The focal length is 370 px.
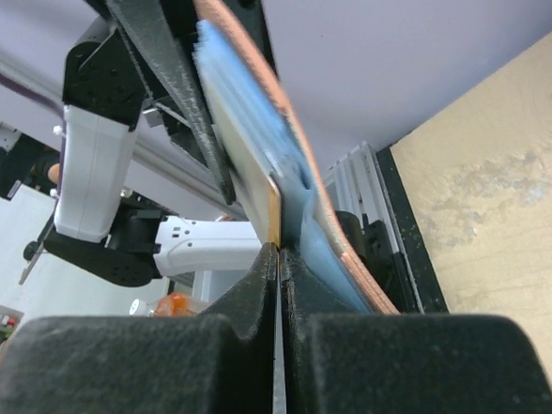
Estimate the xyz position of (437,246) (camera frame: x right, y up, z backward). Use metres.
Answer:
(0.222, -0.054, -0.502)

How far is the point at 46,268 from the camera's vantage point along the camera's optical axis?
2.535m

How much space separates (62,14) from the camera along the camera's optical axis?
54.4 centimetres

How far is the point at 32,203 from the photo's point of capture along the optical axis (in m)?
2.655

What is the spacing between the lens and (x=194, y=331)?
34 mm

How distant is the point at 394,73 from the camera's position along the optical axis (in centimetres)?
61.4

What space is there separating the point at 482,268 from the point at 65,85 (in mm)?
476

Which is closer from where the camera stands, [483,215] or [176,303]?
[483,215]

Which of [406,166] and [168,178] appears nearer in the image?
[406,166]

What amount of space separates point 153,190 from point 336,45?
45.5 centimetres

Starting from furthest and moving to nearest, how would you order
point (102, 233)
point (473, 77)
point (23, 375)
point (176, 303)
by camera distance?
point (176, 303), point (473, 77), point (102, 233), point (23, 375)

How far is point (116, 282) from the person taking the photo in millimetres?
455

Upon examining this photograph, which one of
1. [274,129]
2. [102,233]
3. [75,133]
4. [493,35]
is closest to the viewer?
[274,129]

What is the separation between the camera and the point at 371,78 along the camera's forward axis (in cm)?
62.3

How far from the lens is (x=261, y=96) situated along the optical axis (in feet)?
0.363

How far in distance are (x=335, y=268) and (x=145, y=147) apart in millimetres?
663

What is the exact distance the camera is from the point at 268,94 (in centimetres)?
11.0

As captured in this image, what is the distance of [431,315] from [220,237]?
421mm

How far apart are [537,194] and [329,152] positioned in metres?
0.386

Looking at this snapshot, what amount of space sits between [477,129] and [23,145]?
111.1cm

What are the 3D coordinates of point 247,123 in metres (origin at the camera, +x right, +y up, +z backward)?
(-0.009, 0.026, -0.117)

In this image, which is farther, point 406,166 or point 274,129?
point 406,166

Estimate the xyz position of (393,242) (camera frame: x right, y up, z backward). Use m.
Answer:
(0.181, -0.055, -0.562)
